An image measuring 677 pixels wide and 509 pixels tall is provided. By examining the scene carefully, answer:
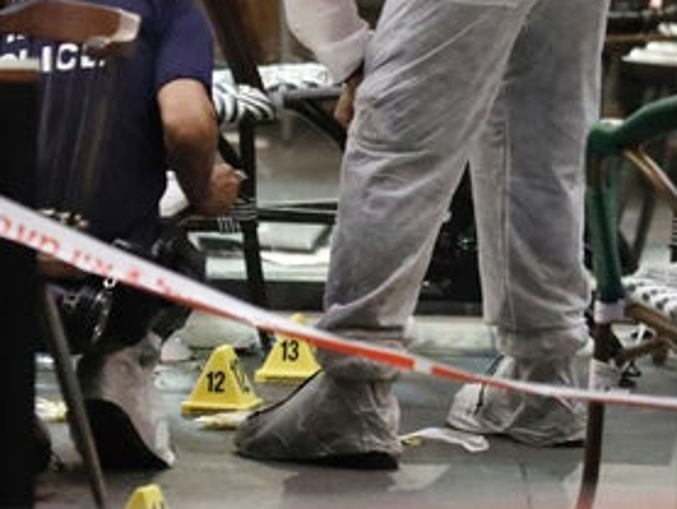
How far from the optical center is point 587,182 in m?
11.9

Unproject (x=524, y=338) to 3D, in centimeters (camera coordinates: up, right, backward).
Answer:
(-20, 44, -1459)

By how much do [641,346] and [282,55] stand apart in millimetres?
7272

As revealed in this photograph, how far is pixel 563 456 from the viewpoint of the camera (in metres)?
14.5

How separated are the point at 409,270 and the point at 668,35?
5224 millimetres

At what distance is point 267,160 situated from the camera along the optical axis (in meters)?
20.2

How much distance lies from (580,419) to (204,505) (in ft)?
5.30

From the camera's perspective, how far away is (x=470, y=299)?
58.0 feet

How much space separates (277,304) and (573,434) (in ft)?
11.0

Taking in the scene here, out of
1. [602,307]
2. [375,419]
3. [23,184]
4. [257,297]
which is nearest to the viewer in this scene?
[23,184]

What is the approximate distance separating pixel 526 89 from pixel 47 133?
1.54m

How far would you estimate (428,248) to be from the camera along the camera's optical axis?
1395 centimetres

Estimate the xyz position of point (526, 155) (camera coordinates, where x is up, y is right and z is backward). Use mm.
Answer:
(233, 443, -14453)

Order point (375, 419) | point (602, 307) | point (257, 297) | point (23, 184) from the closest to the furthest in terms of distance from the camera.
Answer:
point (23, 184) → point (602, 307) → point (375, 419) → point (257, 297)

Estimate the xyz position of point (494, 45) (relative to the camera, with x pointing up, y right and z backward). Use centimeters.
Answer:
(46, 35, -1363)

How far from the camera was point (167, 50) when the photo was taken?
1368 centimetres

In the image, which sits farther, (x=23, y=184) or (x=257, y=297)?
(x=257, y=297)

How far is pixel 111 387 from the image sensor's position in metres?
13.7

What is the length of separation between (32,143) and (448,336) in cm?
741

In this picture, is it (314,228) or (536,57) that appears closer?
(536,57)

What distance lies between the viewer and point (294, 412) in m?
14.4

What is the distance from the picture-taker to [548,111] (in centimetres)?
1440

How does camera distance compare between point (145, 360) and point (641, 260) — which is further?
point (641, 260)
